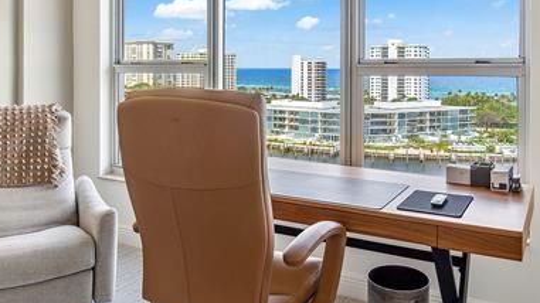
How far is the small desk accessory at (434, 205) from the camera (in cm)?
190.5
